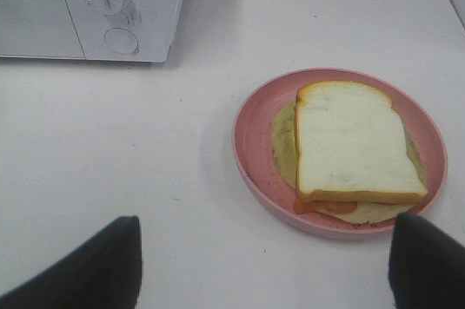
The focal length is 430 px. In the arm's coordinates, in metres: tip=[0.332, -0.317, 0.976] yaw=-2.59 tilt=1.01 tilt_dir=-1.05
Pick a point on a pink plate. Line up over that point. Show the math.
Pink plate: at (252, 143)
Going straight down, the gripper lands: below the picture
Offset right in the picture ≈ 0.006 m
Offset up in the picture ≈ 0.216 m
Picture right, in the arm's axes = (cos(yaw), sin(yaw)) = (cos(-2.59), sin(-2.59)) = (-0.852, -0.524)
Picture up, in the arm's axes = (-sin(yaw), cos(yaw)) = (0.524, -0.852)
Move = offset right × picture right + offset up × picture up = 0.006 × (-0.852, -0.524) + 0.216 × (0.524, -0.852) = (0.108, -0.187) m
Target = tip + move = (0.332, -0.317) + (0.108, -0.187) = (0.440, -0.504) m
Distance to move = √(0.108² + (-0.187)²) = 0.216 m
Lined up before the move (within 0.02 m)? 0.216 ≥ 0.02, so no
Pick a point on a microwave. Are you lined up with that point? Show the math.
Microwave: at (69, 0)
Going straight down, the gripper lands: below the picture
Offset right in the picture ≈ -0.186 m
Offset up in the picture ≈ 0.334 m
Picture right, in the arm's axes = (cos(yaw), sin(yaw)) = (cos(-2.59), sin(-2.59)) = (-0.852, -0.524)
Picture up, in the arm's axes = (-sin(yaw), cos(yaw)) = (0.524, -0.852)
Move = offset right × picture right + offset up × picture up = -0.186 × (-0.852, -0.524) + 0.334 × (0.524, -0.852) = (0.333, -0.187) m
Target = tip + move = (0.332, -0.317) + (0.333, -0.187) = (0.665, -0.504) m
Distance to move = √(0.333² + (-0.187)²) = 0.382 m
Lined up (within 0.02 m)? 0.382 ≥ 0.02, so no
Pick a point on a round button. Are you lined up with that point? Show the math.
Round button: at (121, 41)
Going straight down, the gripper lands: below the picture
Offset right in the picture ≈ -0.142 m
Offset up in the picture ≈ 0.330 m
Picture right, in the arm's axes = (cos(yaw), sin(yaw)) = (cos(-2.59), sin(-2.59)) = (-0.852, -0.524)
Picture up, in the arm's axes = (-sin(yaw), cos(yaw)) = (0.524, -0.852)
Move = offset right × picture right + offset up × picture up = -0.142 × (-0.852, -0.524) + 0.330 × (0.524, -0.852) = (0.294, -0.207) m
Target = tip + move = (0.332, -0.317) + (0.294, -0.207) = (0.626, -0.524) m
Distance to move = √(0.294² + (-0.207)²) = 0.360 m
Lined up (within 0.02 m)? 0.360 ≥ 0.02, so no
